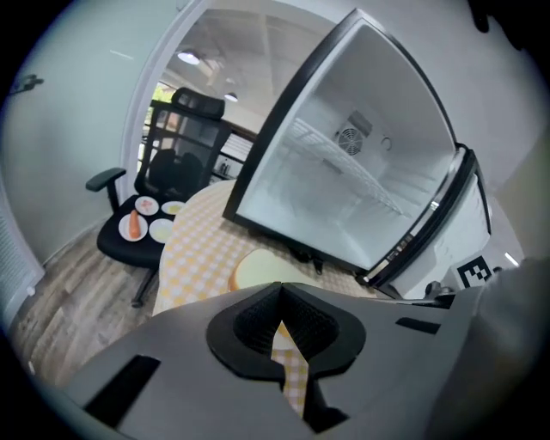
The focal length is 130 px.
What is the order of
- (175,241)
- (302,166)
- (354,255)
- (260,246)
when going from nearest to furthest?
(175,241) → (260,246) → (354,255) → (302,166)

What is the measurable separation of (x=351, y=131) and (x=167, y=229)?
2.562 feet

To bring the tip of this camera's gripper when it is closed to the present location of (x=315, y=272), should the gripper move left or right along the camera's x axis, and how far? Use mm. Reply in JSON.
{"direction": "right", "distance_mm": 80}

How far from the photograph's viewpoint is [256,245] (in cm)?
26.3

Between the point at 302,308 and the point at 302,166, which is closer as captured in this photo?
the point at 302,308

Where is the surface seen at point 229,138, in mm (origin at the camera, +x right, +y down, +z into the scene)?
(-351, -594, 844)

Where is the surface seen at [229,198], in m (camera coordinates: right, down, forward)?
(-0.077, -0.033, 0.202)

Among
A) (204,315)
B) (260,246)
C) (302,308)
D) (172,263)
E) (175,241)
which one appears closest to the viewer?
(204,315)

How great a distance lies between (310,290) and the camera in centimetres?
9.0

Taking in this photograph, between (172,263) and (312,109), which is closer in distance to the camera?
(172,263)

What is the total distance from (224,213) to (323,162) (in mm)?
320

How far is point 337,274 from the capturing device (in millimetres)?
308

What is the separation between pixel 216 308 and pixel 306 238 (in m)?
0.22

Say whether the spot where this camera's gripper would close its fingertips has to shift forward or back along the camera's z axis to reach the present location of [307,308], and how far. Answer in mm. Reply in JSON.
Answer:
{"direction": "back", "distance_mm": 38}

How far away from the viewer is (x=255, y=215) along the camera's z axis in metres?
0.23

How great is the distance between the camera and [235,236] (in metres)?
0.25

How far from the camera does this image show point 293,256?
29.0 cm

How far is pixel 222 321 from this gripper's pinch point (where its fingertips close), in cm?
7.0

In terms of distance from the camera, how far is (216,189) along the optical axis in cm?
37.2

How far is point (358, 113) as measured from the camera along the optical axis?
0.29 metres

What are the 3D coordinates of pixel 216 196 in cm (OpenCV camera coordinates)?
(-16.8, -6.2, 34.0)

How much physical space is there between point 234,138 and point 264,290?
1053mm

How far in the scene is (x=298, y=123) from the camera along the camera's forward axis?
18.3cm

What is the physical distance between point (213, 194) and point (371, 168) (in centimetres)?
50.7

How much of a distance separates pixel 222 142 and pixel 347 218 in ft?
2.77

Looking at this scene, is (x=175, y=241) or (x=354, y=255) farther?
(x=354, y=255)

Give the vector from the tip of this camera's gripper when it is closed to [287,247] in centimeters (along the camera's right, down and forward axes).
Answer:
(1.7, 1.5, 19.7)
